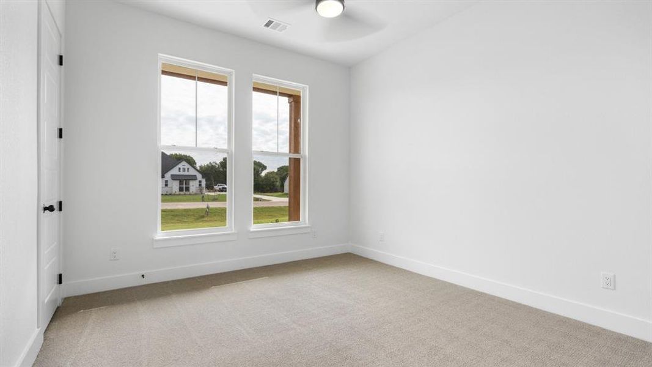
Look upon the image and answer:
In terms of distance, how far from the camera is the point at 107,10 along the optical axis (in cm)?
327

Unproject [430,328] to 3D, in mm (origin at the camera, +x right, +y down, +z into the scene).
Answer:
(789, 1095, 2430)

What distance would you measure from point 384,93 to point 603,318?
335cm

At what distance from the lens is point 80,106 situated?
10.3 ft

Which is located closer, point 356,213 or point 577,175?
point 577,175

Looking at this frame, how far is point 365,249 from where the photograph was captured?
4.80 m

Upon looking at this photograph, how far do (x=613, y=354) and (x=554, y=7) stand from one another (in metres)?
2.69

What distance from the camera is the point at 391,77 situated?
14.4 feet

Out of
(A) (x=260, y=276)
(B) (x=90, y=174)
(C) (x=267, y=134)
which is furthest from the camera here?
(C) (x=267, y=134)

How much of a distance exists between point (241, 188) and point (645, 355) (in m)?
3.89

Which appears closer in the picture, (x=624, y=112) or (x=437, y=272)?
(x=624, y=112)

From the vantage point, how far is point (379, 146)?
4.59 meters

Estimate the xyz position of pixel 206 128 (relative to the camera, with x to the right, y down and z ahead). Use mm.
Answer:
(-1460, -670, 3945)

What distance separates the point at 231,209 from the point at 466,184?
9.14 ft

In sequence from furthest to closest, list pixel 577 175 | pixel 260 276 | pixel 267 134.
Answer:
pixel 267 134, pixel 260 276, pixel 577 175

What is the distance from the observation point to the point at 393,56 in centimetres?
436

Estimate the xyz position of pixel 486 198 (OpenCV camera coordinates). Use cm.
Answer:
(164, 15, 329)

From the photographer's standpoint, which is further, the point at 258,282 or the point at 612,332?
the point at 258,282

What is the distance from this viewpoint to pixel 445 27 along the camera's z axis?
12.1 feet

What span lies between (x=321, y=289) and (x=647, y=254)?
8.61 feet

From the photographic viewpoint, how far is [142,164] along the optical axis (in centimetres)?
346

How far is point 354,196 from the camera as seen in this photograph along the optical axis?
5.04m

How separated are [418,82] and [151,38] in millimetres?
3118
